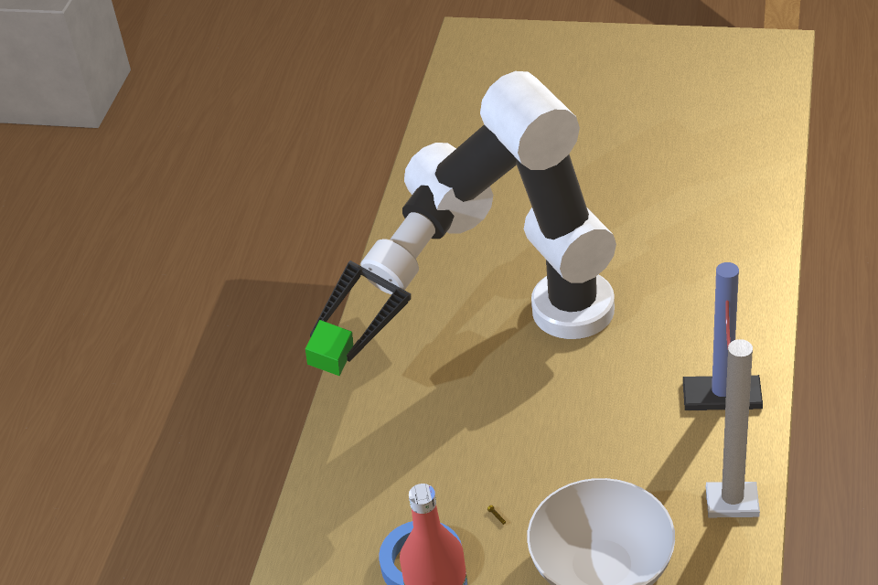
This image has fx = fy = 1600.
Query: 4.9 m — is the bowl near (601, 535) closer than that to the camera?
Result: Yep.
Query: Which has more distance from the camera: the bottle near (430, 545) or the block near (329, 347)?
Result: block
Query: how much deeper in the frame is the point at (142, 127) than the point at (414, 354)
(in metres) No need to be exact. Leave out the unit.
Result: 1.5
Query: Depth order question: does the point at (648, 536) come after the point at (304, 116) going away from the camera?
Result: Nope.
